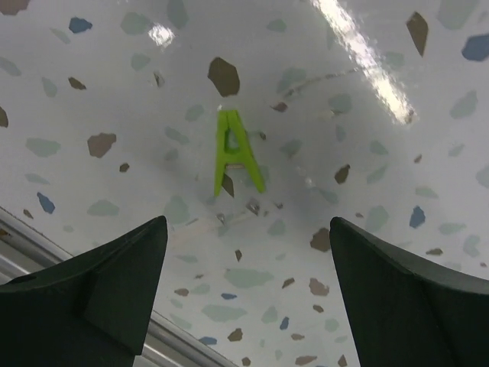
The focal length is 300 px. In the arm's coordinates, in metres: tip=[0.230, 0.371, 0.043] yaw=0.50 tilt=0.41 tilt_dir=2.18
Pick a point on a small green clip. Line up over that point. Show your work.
Small green clip: at (228, 118)
Going straight down, the gripper lands at: (250, 193)
Error right in the picture: about -0.012 m
Error up in the picture: about 0.045 m
Picture right, in the arm's axes = (cos(yaw), sin(yaw)) = (cos(0.50), sin(0.50)) = (0.878, 0.479)
Picture up, in the arm's axes = (-sin(yaw), cos(yaw)) = (-0.479, 0.878)
Move = error right * picture right + error up * picture up = -0.012 * (0.878, 0.479) + 0.045 * (-0.479, 0.878) = (-0.032, 0.034) m
Target = tip + move = (0.230, 0.371) + (-0.032, 0.034) = (0.198, 0.405) m
Length of the move = sqrt((-0.032)^2 + 0.034^2) = 0.047 m
Lined up already (within 0.02 m)? 0.047 >= 0.02, so no
